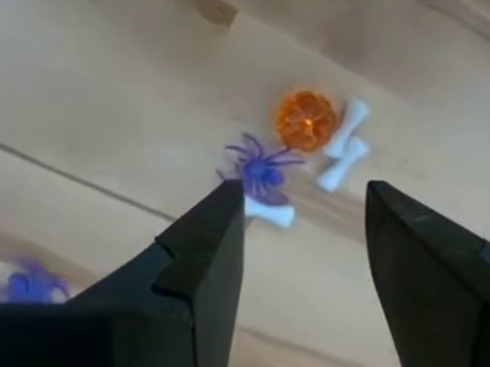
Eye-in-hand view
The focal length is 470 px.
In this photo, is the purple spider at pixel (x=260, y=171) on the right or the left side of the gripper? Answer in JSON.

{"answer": "left"}

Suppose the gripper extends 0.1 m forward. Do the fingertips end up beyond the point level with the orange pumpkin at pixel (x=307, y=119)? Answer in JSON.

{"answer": true}

